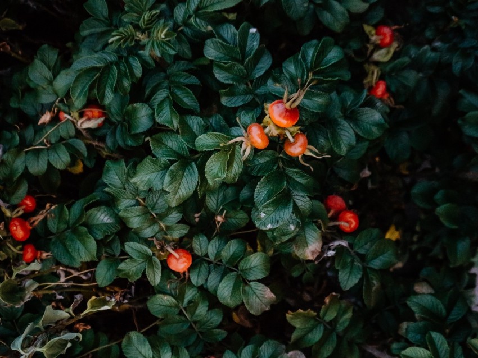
If you measured from the camera, how much farther would the small green leaf at (427, 307) be than the green leaf at (180, 182) in mm? Roughly is fine. 89
If you measured from the camera, how much farther would the surface at (59, 26) be than the rosehip cluster at (24, 228) in mm? Roughly is fine. 113
How much distance lies between the rosehip cluster at (24, 228) and the green leaf at (180, 182), point to point in mm? Roughly is fine. 153
the depth at the surface at (138, 117) in mm? Roughly is fine. 497
Give me the depth of the surface at (193, 186). In mm, please. Roughly is fine. 449
how far is it the small green leaf at (427, 307) to the surface at (24, 228)
In mm, please. Roughly is fine. 348
depth of the surface at (24, 228)
In mm, please. Roughly is fine. 510
What's the spatial distance between the surface at (193, 186) and the surface at (59, 26) in mm? Roughly is fine. 278
